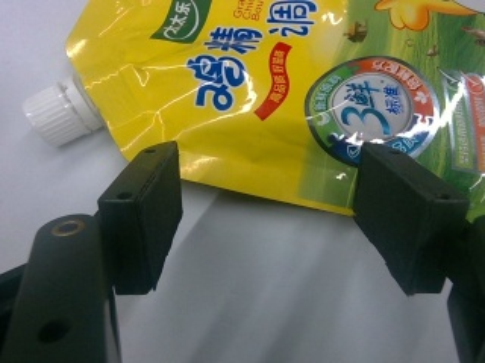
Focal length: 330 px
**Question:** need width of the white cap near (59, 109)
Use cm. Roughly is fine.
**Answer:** 2

